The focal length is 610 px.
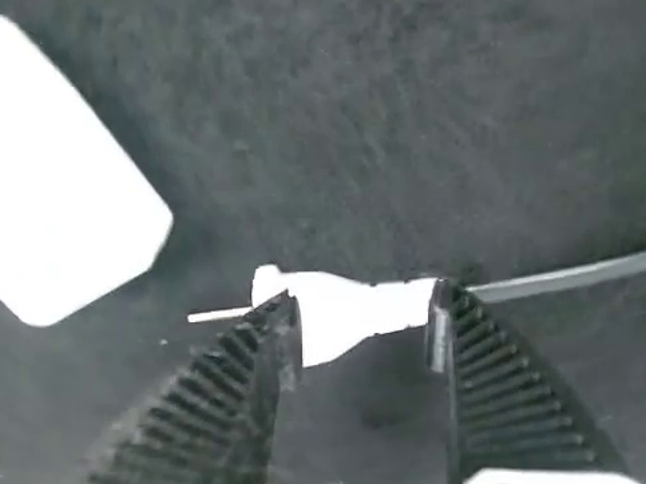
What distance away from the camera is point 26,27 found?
0.366 feet

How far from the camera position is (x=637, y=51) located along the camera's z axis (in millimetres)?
113

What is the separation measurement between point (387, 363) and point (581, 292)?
47 millimetres

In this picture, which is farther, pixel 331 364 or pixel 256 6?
pixel 331 364

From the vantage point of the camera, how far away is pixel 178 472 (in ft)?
0.28

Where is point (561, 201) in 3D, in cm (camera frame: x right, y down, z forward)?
(5.0, -0.9, 12.6)

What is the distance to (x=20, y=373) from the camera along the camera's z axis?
144mm

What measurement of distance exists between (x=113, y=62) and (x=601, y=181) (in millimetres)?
100

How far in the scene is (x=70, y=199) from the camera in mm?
119

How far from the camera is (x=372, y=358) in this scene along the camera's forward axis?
143mm

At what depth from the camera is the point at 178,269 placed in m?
0.13

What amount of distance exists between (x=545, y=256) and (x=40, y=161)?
0.10m

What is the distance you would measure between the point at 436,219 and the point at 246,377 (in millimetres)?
52

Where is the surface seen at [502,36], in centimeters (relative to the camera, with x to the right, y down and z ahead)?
(3.4, -3.8, 11.2)

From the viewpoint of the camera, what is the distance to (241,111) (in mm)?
118

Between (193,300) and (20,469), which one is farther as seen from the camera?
(20,469)

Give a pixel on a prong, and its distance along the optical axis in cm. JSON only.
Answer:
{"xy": [216, 314], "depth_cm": 13.7}

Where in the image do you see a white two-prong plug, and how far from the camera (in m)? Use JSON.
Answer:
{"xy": [348, 309], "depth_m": 0.136}

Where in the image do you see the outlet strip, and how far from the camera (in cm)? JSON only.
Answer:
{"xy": [40, 169], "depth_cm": 11.6}

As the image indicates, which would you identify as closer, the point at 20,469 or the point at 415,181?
the point at 415,181
